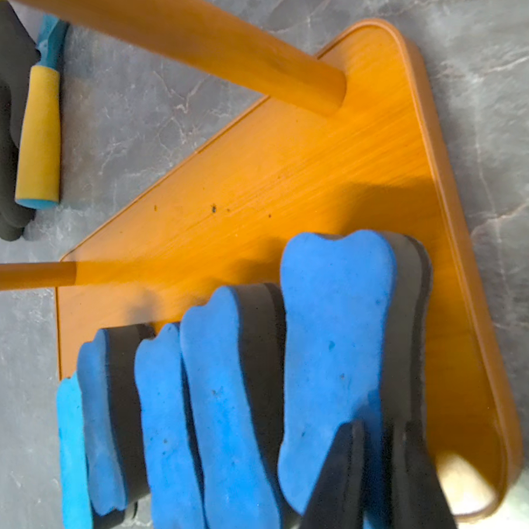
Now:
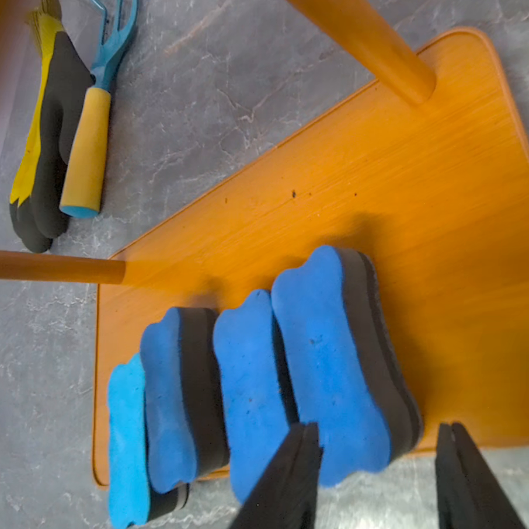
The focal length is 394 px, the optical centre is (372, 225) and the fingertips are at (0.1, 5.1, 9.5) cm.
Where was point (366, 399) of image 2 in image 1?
[258, 466]
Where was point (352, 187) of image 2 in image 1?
[266, 207]
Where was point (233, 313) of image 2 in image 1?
[150, 345]
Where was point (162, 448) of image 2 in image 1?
[98, 471]
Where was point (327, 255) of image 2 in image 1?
[225, 298]
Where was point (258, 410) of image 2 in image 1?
[171, 453]
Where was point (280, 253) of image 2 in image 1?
[205, 273]
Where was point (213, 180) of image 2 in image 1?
[154, 177]
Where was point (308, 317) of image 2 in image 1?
[210, 365]
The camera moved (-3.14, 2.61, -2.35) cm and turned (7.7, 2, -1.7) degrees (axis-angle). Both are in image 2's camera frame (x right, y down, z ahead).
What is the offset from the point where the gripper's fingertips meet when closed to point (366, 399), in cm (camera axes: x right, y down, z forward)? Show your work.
Match in image 1: (258, 466)
Lens distortion: small
With the camera's turn undone = (258, 466) rotated by (-7.7, -2, 1.7) degrees = (222, 545)
Disparity in y = 545 - 399 = 146 px
Pixels from centre = 545 - 225 = 320 px
Depth = (focal length * move down - pixels from centre * move ahead) / disparity = (394 * 2.61 - 320 * (-2.35)) / 146 = (1028.34 - (-752)) / 146 = 1780.34 / 146 = 12.2 cm
Right of the camera ~ -0.2 cm
Down from the camera ~ 5.0 cm
Offset = (right, down, depth) - fingertips = (-0.2, 5.0, 12.2) - (0.1, 5.1, 9.5) = (-0.3, -0.1, 2.7) cm
Is that point where the fingertips would close? no
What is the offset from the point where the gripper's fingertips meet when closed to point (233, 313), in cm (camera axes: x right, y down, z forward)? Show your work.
Match in image 1: (150, 345)
Lens distortion: small
With the camera's turn undone = (150, 345) rotated by (-7.7, -2, 1.7) degrees = (115, 402)
Disparity in x = 115 - 233 = -118 px
Pixels from centre = 115 - 372 = -257 px
Depth = (focal length * move right - pixels from centre * move ahead) / disparity = (394 * (-3.14) - (-257) * (-2.35)) / (-118) = (-1237.16 - 603.95) / (-118) = -1841.11 / (-118) = 15.6 cm
Right of the camera ~ -5.5 cm
Down from the camera ~ 3.2 cm
Offset = (right, down, depth) - fingertips = (-5.5, 3.2, 15.6) - (0.1, 5.1, 9.5) = (-5.6, -1.9, 6.1) cm
Is that point where the fingertips would close? no
